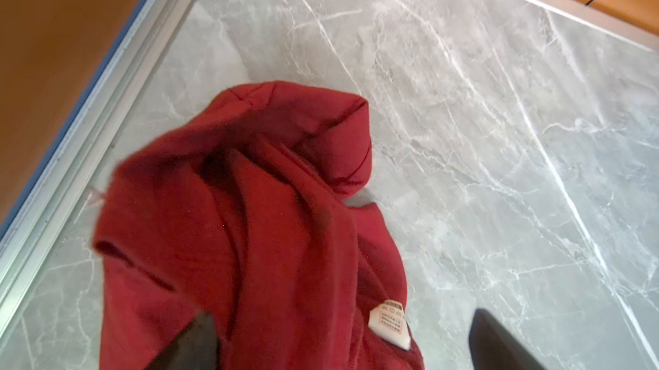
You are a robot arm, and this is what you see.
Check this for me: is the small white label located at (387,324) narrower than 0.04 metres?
yes

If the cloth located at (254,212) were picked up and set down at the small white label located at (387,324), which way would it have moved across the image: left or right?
right

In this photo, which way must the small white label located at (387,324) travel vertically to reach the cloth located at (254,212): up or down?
up

